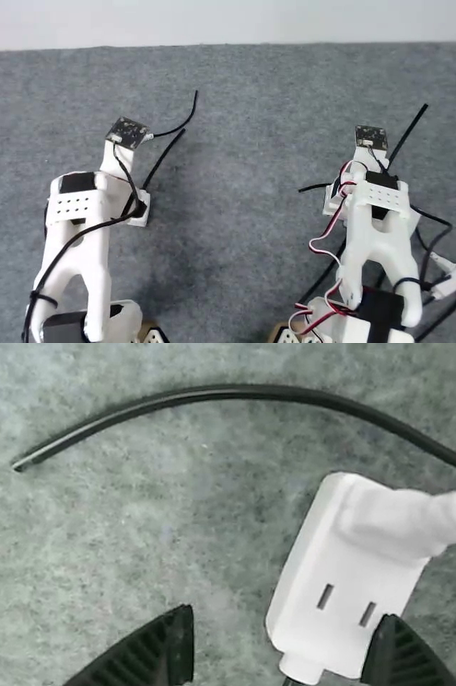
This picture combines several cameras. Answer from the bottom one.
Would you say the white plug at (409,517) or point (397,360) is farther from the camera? Point (397,360)
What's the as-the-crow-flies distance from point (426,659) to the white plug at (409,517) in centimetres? About 3.2 cm
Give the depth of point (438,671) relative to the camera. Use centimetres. About 10.1 cm
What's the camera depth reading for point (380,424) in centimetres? About 13.3 cm
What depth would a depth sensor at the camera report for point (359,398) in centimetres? About 13.5 cm
